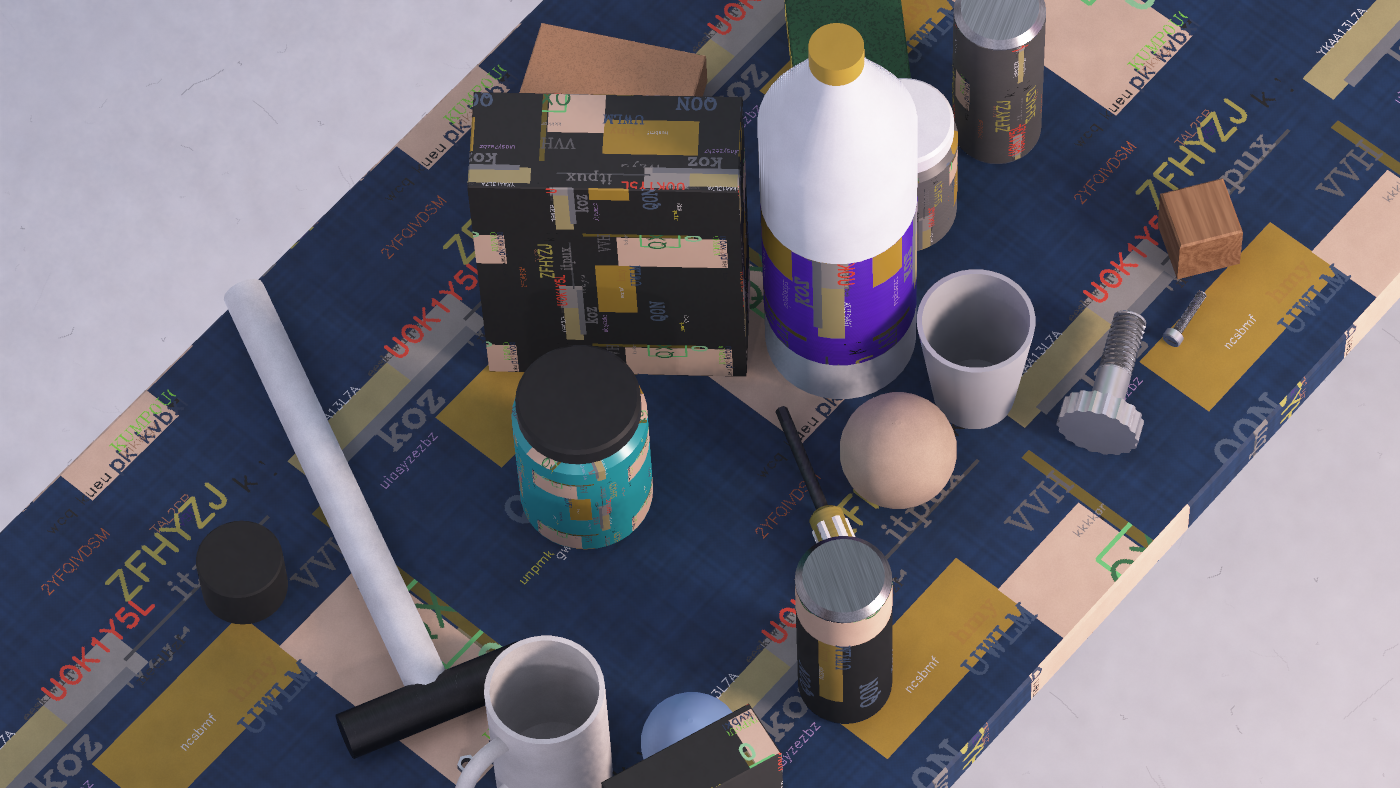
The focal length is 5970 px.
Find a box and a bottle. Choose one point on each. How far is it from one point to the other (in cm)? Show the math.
Box: at (612, 229), depth ≈ 331.7 cm
Bottle: at (838, 219), depth ≈ 327.2 cm
Difference across the image ≈ 12.5 cm
Depth difference = 331.7 − 327.2 = 4.5 cm
Distance = √(difference across the image² + depth difference²) = √(12.5² + 4.5²) = 13.3 cm
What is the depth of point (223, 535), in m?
3.378
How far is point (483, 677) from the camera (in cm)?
334.0
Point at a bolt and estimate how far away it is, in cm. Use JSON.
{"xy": [1184, 320], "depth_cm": 345.9}
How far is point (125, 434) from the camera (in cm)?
345.2
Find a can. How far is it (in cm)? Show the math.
Position in the image: (998, 77)
Edge pixels: (952, 80), (1042, 82)
Span in pixels = √((1042 − 952)² + (82 − 80)²) = 90 px
Real span ≈ 5.2 cm
Distance = focal length × real span ÷ span in pixels = 5970 × 5.2 ÷ 90 = 344.9 cm
